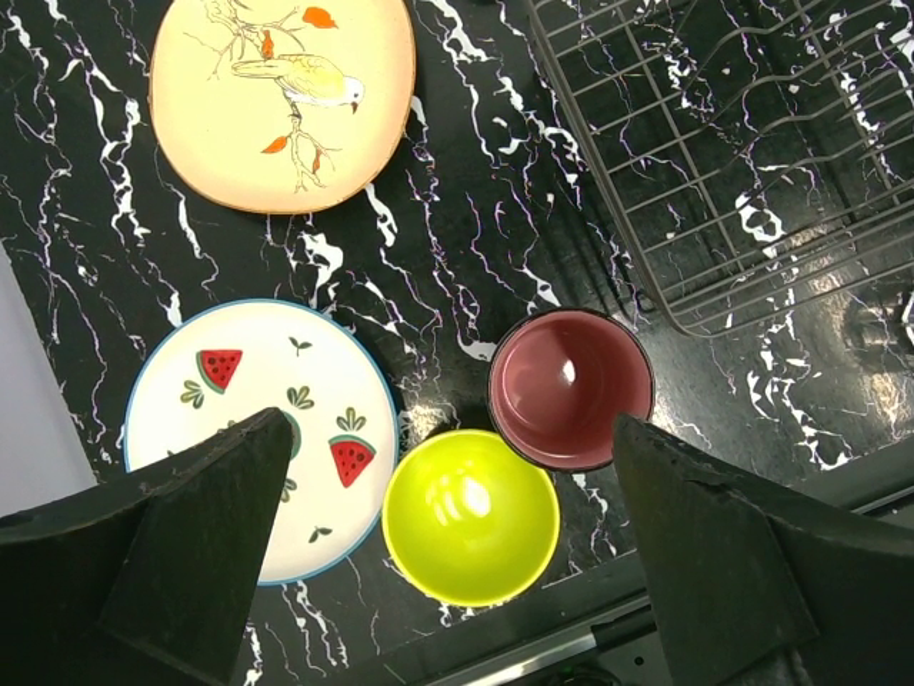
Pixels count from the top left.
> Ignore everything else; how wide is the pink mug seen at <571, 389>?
Approx. 3.3 inches.
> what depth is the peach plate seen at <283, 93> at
Approx. 16.3 inches.
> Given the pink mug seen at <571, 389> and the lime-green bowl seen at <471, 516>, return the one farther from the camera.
The lime-green bowl.
